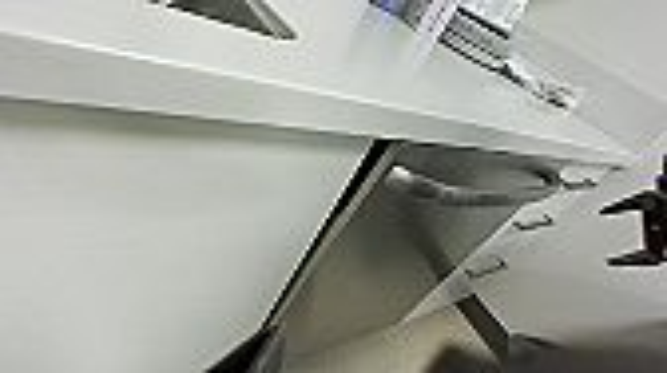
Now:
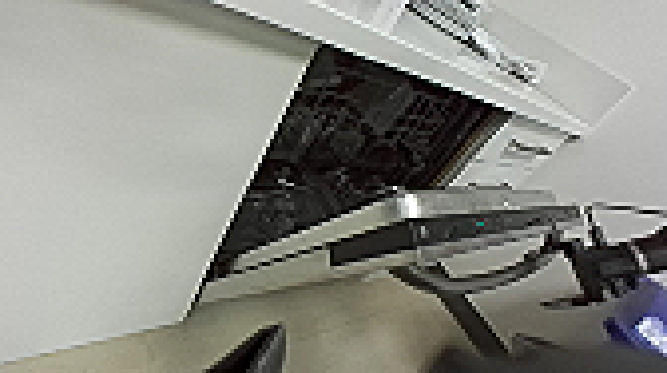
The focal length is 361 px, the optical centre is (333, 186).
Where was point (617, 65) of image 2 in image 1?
[662, 88]
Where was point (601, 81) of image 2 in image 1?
[645, 104]
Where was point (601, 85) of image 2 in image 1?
[646, 108]
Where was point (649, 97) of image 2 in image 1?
out of view
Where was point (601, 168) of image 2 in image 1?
hidden
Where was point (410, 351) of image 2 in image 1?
out of view
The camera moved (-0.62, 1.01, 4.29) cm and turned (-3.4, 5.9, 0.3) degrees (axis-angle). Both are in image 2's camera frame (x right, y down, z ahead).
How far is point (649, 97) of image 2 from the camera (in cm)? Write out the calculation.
In image 1: out of view, so can't triangulate
Estimated depth ~ 107.8 cm
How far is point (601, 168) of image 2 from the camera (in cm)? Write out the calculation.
In image 1: hidden, so can't triangulate
Estimated depth ~ 115.5 cm
